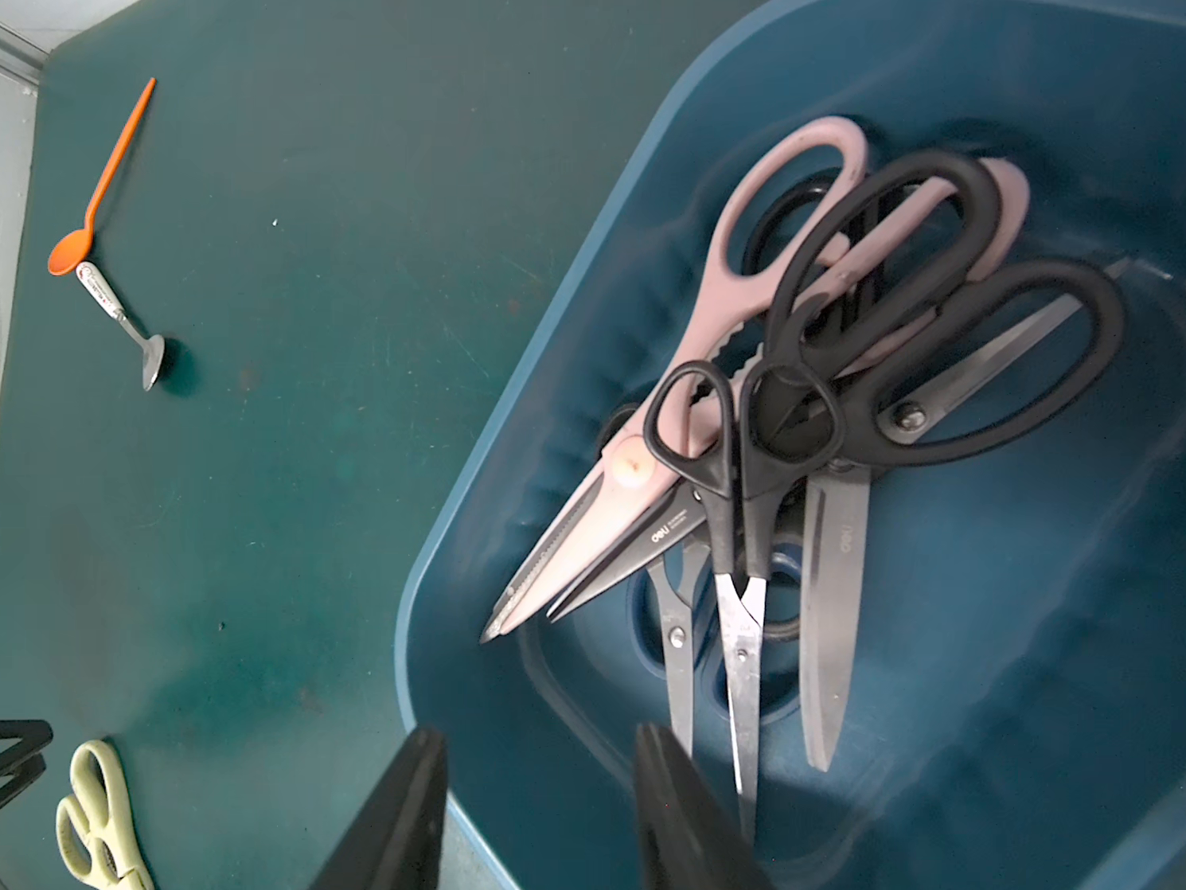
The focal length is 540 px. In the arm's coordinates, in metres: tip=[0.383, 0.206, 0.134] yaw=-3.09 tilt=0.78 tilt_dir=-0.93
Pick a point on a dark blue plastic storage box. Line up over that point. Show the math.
Dark blue plastic storage box: at (1058, 728)
Going straight down, the gripper lands at: (664, 668)
Offset right in the image: about 0.097 m
Offset up in the image: about -0.004 m
Image right, in the arm's axes = (cos(yaw), sin(yaw)) = (cos(-3.09), sin(-3.09)) = (-0.999, -0.052)
Image up, in the arm's axes = (-sin(yaw), cos(yaw)) = (0.052, -0.999)
Move = offset right * image right + offset up * image up = 0.097 * (-0.999, -0.052) + (-0.004) * (0.052, -0.999) = (-0.097, -0.001) m
Target = tip + move = (0.383, 0.206) + (-0.097, -0.001) = (0.286, 0.205) m
Length of the move = sqrt((-0.097)^2 + (-0.001)^2) = 0.097 m
Lined up before the move (within 0.02 m)? 0.097 >= 0.02, so no
